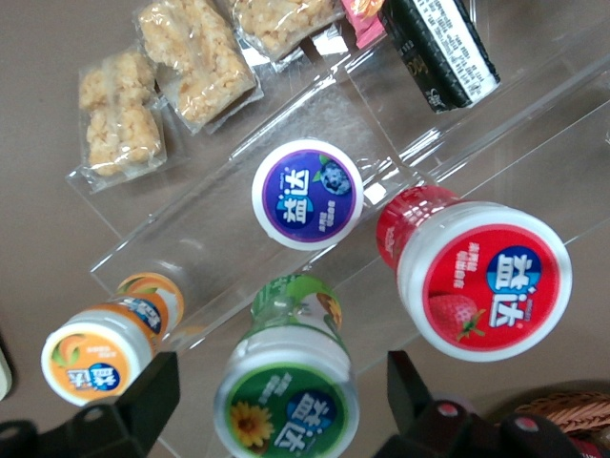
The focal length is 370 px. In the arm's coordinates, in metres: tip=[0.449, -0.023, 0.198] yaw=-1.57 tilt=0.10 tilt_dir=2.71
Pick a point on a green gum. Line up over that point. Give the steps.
Green gum: at (287, 397)
Spot straight below the gripper: (286, 355)
Gap right in the image ≈ 0.003 m
Gap up in the image ≈ -0.001 m
Image right, in the arm's axes = (cos(yaw), sin(yaw)) = (cos(-1.57), sin(-1.57)) = (0.001, -1.000)
Image up, in the arm's axes = (-sin(yaw), cos(yaw)) = (1.000, 0.001)
Move = gap right · image right + gap up · image up = 0.003 · (0.001, -1.000) + (-0.001) · (1.000, 0.001) = (-0.001, -0.003) m
Goal = tip + move = (0.449, -0.023) + (-0.001, -0.003) = (0.448, -0.026) m
Length of the move = √((-0.001)² + (-0.003)²) = 0.003 m
Already lined up (within 0.02 m)? 0.003 < 0.02, so yes
